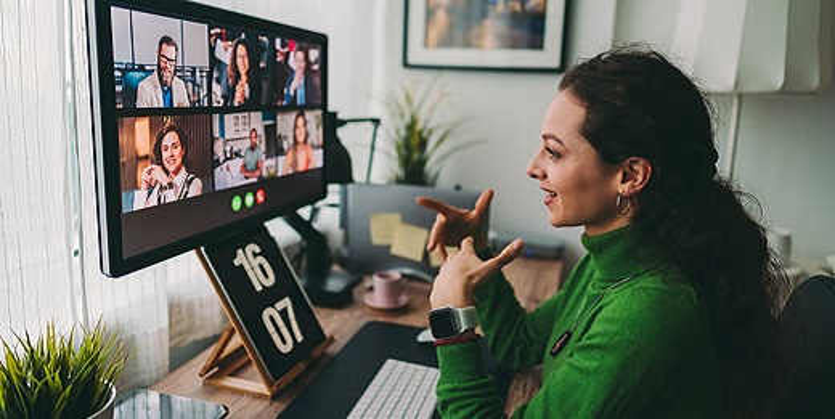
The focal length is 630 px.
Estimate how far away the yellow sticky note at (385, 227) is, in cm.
180.1
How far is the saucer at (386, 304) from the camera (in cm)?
158.4
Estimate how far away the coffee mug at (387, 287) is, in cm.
156.7
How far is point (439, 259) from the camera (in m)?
1.755
